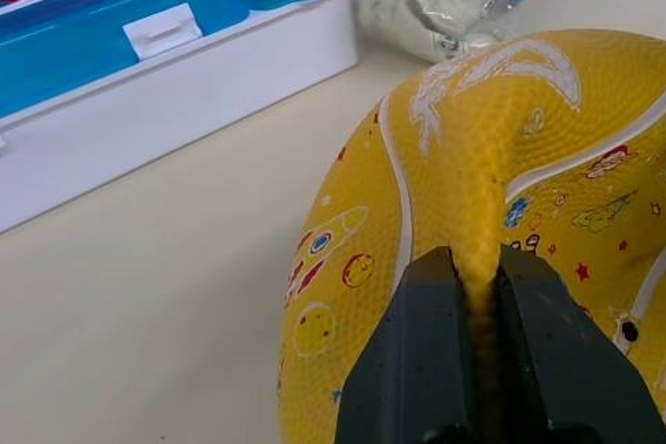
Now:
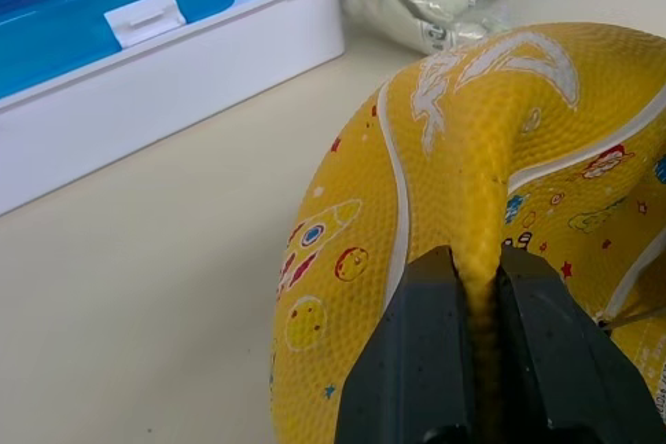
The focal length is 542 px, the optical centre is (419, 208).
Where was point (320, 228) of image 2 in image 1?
[328, 236]
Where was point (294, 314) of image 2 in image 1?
[303, 320]
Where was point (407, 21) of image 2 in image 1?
[419, 32]
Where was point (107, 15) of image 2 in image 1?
[126, 28]
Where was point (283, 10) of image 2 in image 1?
[297, 22]
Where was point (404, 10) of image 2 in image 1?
[416, 21]
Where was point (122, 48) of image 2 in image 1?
[140, 60]
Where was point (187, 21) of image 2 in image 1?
[203, 33]
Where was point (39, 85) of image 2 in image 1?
[59, 97]
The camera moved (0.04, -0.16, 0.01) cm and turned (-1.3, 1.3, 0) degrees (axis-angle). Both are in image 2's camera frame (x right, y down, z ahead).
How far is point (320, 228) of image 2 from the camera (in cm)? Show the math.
In image 1: (328, 236)
Lens distortion: small
Without the rotation = (328, 236) rotated by (1.3, -1.3, 0) degrees = (315, 224)
Shift in x = 315 - 320 = -5 px, too small to triangulate
Estimated depth ~ 13.9 cm
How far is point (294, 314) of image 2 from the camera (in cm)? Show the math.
In image 1: (303, 320)
Lens distortion: small
Without the rotation = (303, 320) rotated by (1.3, -1.3, 0) degrees = (291, 308)
Shift in y = 308 - 314 = -6 px, too small to triangulate
Estimated depth ~ 12.7 cm
